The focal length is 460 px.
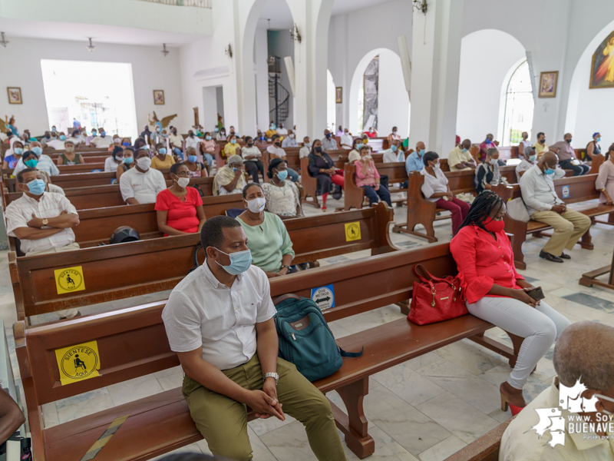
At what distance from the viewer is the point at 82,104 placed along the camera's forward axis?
25089mm

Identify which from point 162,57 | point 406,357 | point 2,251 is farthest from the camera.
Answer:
point 162,57

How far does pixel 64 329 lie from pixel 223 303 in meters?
0.65

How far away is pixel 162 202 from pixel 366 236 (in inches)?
76.1

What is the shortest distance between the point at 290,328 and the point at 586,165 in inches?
383

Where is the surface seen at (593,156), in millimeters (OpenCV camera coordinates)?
(5720, -1477, 8915)

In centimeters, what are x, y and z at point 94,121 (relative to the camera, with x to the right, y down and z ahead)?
(-1155, -596, 2520)

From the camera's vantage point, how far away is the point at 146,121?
20162 mm

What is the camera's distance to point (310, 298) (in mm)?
2602

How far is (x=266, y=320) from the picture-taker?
2071 millimetres

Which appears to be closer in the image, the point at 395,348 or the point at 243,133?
the point at 395,348

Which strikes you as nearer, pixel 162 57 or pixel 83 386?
pixel 83 386

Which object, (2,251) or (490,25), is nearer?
(2,251)

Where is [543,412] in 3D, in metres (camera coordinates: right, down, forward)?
(0.62, 0.48, 1.18)

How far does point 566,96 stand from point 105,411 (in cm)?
1318

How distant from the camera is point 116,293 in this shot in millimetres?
3032

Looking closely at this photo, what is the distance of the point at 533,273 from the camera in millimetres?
4807

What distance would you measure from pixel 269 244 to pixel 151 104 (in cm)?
1899

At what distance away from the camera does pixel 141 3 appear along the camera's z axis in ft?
49.1

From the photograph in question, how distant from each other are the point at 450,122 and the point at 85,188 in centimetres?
629

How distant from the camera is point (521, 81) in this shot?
50.4 feet

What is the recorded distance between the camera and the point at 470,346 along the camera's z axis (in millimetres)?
3353

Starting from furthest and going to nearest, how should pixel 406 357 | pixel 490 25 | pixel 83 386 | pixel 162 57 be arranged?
pixel 162 57 > pixel 490 25 > pixel 406 357 > pixel 83 386
